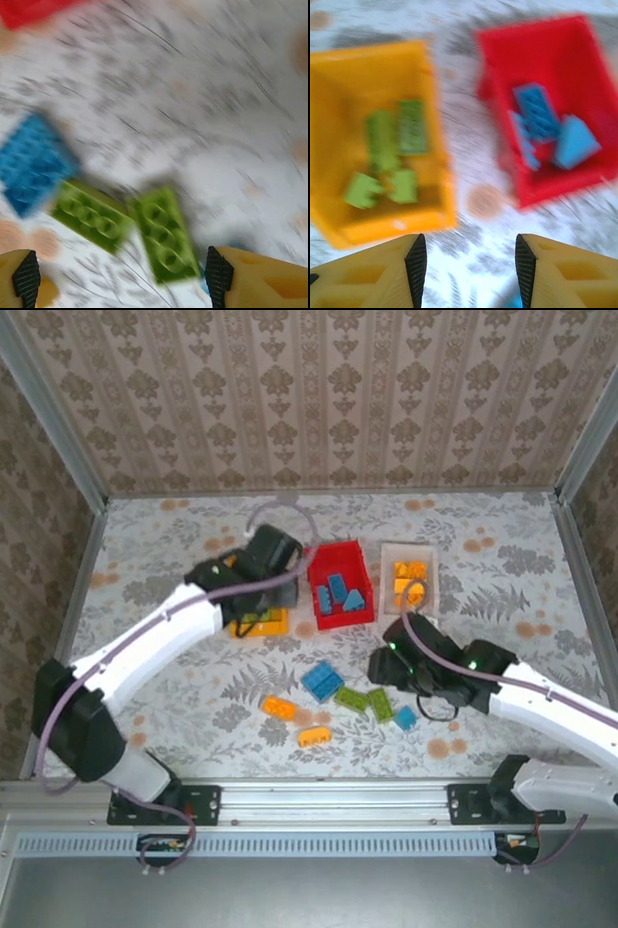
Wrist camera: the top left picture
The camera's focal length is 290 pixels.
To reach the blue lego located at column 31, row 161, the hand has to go left.
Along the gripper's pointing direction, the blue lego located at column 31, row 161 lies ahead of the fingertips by 14.3 cm.
